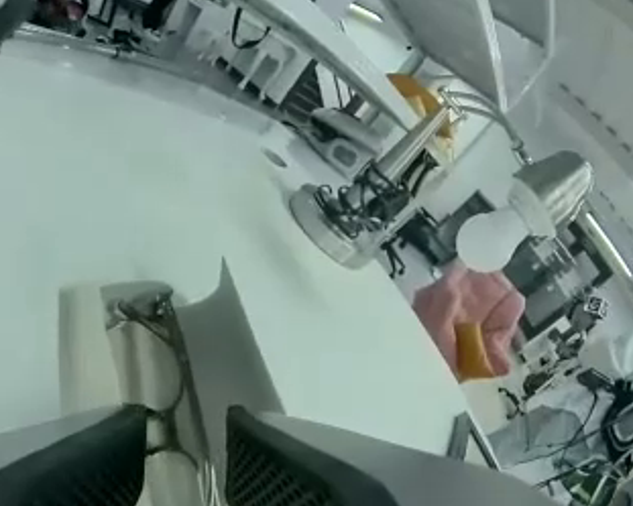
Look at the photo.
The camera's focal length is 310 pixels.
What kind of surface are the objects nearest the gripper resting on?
They are resting on a smooth white tabletop.

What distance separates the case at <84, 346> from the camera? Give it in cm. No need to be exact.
12 cm.

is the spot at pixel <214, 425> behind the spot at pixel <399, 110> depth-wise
No.

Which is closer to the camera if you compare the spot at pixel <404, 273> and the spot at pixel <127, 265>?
The spot at pixel <127, 265>.

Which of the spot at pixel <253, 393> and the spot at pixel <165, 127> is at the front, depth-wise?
The spot at pixel <253, 393>.

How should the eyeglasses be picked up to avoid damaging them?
Gently by the frame, without touching the lenses.

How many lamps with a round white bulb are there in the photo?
There is one lamp with a round white bulb.

